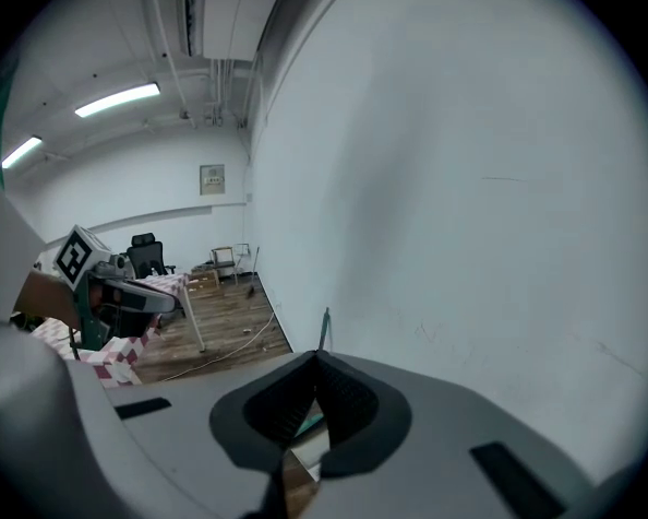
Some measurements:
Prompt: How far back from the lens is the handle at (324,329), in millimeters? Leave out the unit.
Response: 612

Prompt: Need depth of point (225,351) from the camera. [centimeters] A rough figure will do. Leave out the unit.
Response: 122

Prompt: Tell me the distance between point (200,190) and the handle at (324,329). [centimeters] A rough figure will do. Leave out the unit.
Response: 321

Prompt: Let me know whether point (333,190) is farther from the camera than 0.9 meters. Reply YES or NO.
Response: NO

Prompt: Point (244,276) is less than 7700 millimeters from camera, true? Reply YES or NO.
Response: YES

